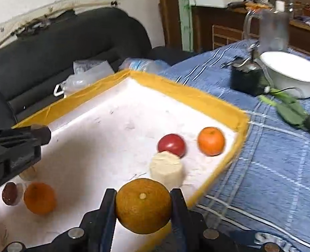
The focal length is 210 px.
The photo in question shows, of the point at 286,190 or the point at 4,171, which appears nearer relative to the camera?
the point at 4,171

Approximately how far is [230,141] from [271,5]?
92.6 centimetres

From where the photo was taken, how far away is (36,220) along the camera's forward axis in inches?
6.81

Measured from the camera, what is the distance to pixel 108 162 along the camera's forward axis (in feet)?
0.78

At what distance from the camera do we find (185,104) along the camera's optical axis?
11.90 inches

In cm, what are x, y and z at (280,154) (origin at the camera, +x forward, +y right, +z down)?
(23.3, 16.6, 3.3)

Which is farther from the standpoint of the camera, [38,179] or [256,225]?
[38,179]

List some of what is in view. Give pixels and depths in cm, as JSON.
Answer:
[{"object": "white bowl", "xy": [293, 77], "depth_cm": 29.1}, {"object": "black container", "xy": [244, 77], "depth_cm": 31.9}]

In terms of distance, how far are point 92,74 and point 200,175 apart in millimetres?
554

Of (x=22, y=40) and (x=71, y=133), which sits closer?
(x=71, y=133)

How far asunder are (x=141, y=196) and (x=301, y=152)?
237 millimetres

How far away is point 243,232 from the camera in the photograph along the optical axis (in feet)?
0.53

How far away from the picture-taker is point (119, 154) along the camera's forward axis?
0.25 m

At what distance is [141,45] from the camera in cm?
115.8

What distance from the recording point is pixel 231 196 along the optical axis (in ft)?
0.64

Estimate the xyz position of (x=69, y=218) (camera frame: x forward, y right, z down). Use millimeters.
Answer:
(179, -85, 92)

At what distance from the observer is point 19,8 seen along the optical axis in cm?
78.4

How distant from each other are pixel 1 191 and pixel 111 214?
208 mm
